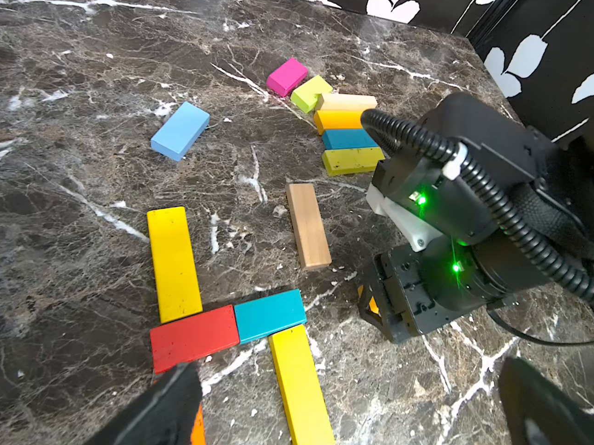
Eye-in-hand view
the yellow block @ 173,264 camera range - 0.280 m.
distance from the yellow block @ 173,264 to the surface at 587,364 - 0.537 m.
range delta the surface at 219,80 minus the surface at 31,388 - 0.155 m.
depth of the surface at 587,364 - 0.388 m.
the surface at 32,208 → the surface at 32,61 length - 0.151 m.
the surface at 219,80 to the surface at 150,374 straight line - 0.303 m.
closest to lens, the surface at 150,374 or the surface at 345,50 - The surface at 150,374.
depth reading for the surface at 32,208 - 0.282 m.
